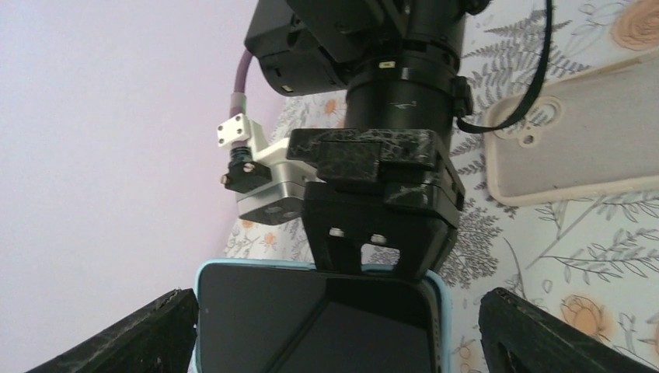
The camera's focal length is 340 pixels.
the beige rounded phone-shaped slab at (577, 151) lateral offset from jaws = right: 141 millimetres
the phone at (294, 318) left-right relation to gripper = left
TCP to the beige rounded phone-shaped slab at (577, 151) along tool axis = 115 millimetres
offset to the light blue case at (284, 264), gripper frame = left: 27 millimetres, down: 39 millimetres, forward: 69 millimetres
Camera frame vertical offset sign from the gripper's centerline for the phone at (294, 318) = down
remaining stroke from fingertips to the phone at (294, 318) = 50 millimetres
